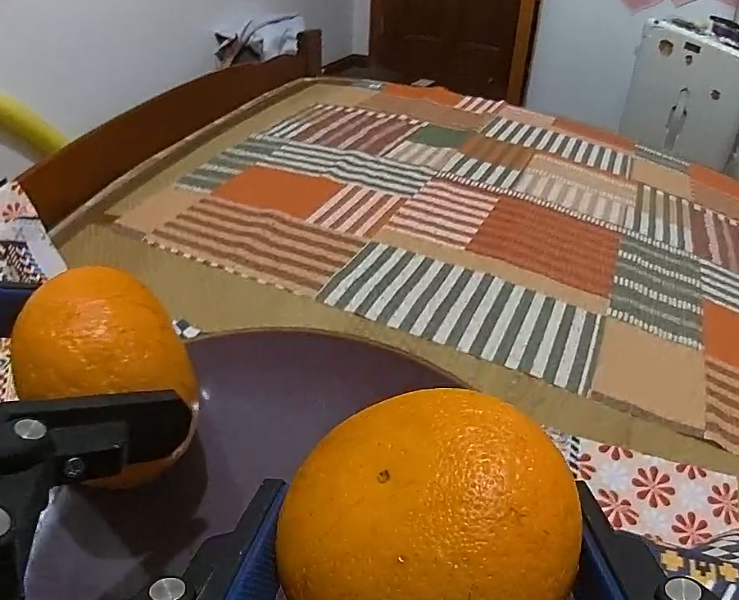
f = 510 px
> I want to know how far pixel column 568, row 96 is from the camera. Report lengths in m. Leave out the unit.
1.712
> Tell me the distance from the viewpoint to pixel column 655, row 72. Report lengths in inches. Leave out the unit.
47.9
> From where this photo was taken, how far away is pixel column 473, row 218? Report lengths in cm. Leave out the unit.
66.5
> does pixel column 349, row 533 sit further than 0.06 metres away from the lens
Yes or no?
Yes
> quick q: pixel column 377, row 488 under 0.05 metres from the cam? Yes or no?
No
